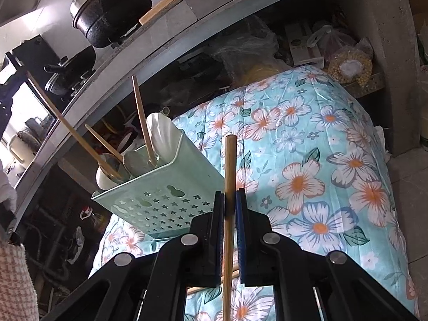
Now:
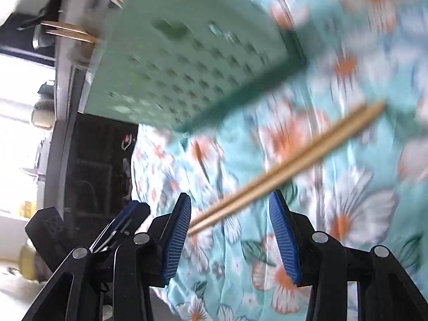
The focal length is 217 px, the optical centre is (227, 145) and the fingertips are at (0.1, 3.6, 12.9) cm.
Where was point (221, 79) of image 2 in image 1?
[192, 218]
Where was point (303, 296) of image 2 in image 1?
out of view
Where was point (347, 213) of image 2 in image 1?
[246, 305]
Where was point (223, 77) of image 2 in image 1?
[193, 217]
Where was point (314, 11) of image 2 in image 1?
[259, 190]
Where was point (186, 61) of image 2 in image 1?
[176, 206]
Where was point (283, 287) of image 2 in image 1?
out of view
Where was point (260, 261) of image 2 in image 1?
out of view
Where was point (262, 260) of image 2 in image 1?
out of view
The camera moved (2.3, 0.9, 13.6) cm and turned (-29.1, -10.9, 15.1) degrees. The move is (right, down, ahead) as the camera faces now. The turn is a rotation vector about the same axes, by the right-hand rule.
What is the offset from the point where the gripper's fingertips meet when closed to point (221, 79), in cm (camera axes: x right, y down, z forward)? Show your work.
In image 1: (192, 218)
Lens distortion: too large to triangulate
Depth ≈ 16.6 cm
Right of the camera ≈ -0.5 cm
Down from the camera ≈ -5.2 cm
Offset = (right, down, depth) - fingertips = (-0.5, -5.2, 16.6) - (0.1, 3.6, 12.9) = (-0.6, -8.8, 3.7) cm
Between the fingers? no
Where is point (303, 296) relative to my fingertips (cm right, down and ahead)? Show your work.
In image 1: out of view, so can't triangulate
Depth ≈ 12.3 cm
Right of the camera ≈ 5.6 cm
Down from the camera ≈ 11.1 cm
Offset = (right, down, depth) - fingertips = (5.6, 11.1, 12.3) - (0.1, 3.6, 12.9) = (5.5, 7.5, -0.6) cm
Between the fingers? no
